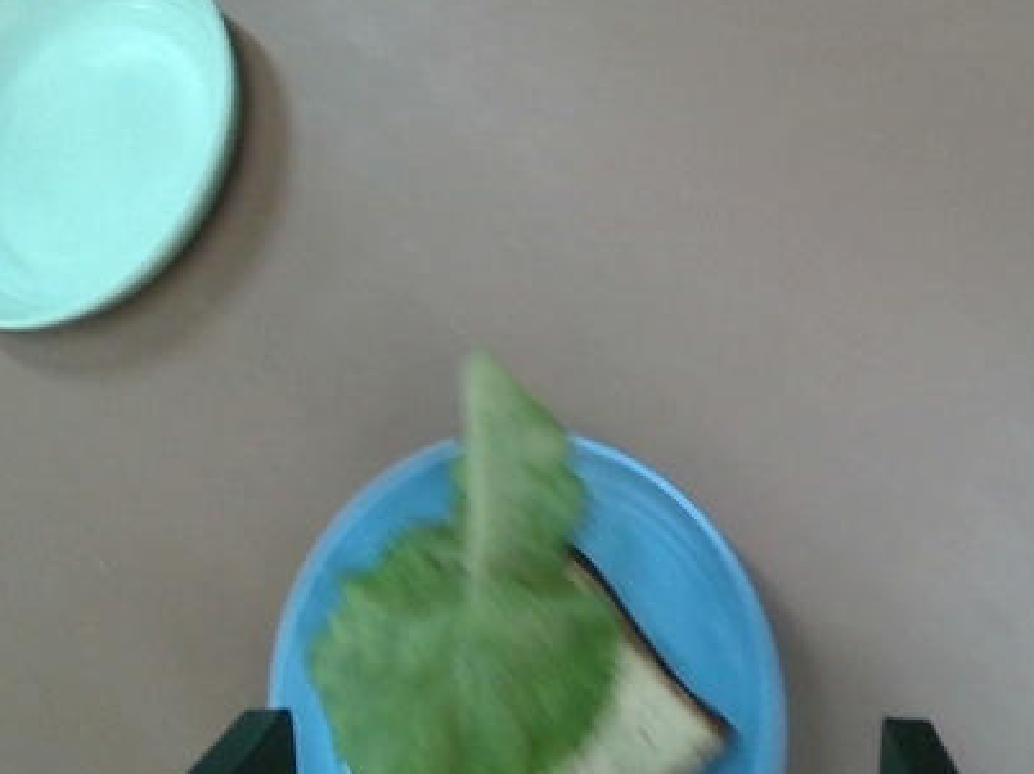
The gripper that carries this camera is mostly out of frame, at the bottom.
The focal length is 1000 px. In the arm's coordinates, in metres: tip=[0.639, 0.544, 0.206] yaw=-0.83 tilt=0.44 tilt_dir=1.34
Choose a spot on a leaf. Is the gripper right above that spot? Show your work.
Leaf: at (464, 659)
Going straight down, the gripper lands at: (769, 681)
Offset right in the image ≈ -0.107 m
Offset up in the image ≈ 0.008 m
Image right, in the arm's axes = (cos(yaw), sin(yaw)) = (cos(-0.83), sin(-0.83)) = (0.675, -0.738)
Image up, in the arm's axes = (-sin(yaw), cos(yaw)) = (0.738, 0.675)
Move = offset right * image right + offset up * image up = -0.107 * (0.675, -0.738) + 0.008 * (0.738, 0.675) = (-0.066, 0.084) m
Goal = tip + move = (0.639, 0.544) + (-0.066, 0.084) = (0.573, 0.628) m
Distance to move = sqrt((-0.066)^2 + 0.084^2) = 0.107 m
Lined up (within 0.02 m)? 0.107 >= 0.02, so no
